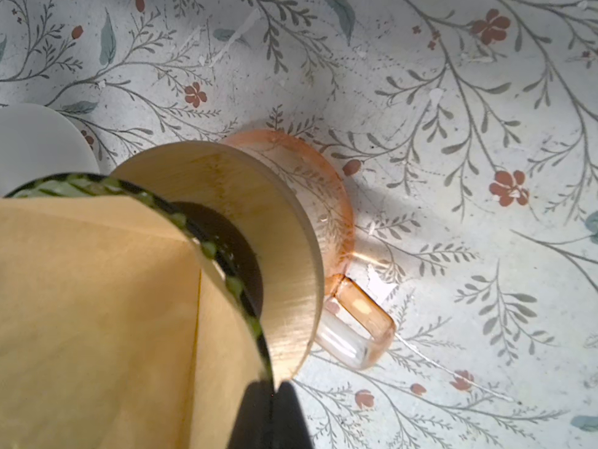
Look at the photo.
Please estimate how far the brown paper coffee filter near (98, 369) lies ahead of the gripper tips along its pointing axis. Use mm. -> 31 millimetres.
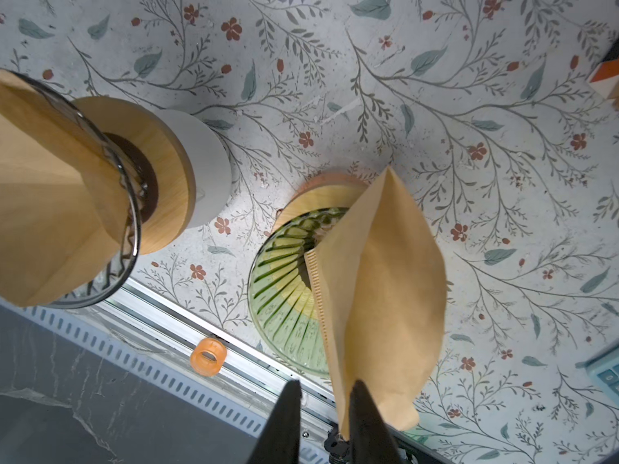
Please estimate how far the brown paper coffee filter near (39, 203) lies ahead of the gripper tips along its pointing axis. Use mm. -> 61 millimetres.
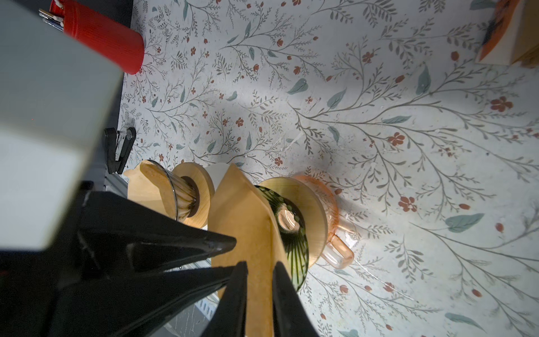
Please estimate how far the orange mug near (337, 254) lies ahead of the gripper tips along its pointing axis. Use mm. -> 84 millimetres.
